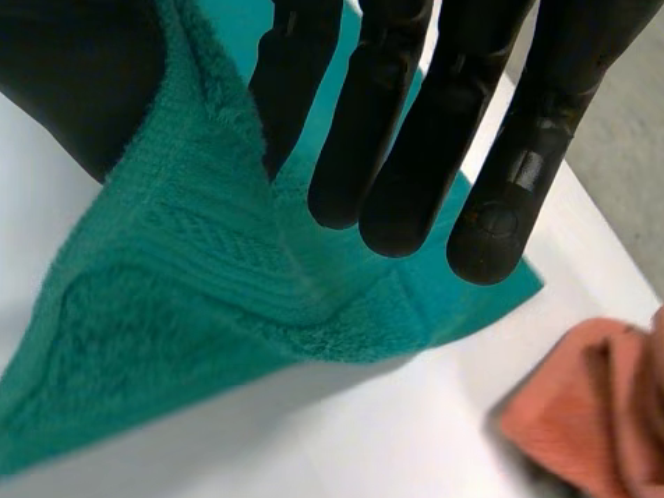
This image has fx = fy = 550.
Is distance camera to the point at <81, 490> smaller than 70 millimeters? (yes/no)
no
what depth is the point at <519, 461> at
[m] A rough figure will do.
approximately 0.31 meters
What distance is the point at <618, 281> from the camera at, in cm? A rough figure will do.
approximately 57 centimeters
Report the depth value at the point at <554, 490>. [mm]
approximately 301 millimeters
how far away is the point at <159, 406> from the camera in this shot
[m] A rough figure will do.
approximately 0.19 meters
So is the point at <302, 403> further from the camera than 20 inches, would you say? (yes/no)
no
